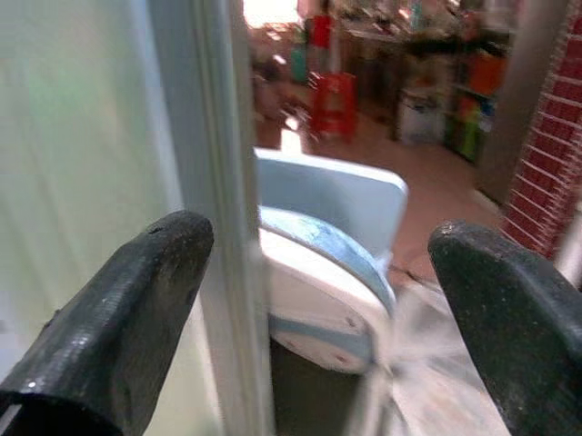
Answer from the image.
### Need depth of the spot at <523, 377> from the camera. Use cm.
6.7 cm

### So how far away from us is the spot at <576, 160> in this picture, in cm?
93.3 cm

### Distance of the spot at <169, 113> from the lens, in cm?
15.5 cm

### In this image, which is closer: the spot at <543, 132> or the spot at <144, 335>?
the spot at <144, 335>

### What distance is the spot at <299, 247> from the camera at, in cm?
29.4 cm

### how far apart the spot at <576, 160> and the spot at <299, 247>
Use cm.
98.2 cm

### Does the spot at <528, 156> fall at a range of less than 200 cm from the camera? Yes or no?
yes

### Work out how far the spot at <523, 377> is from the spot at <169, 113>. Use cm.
14.8 cm

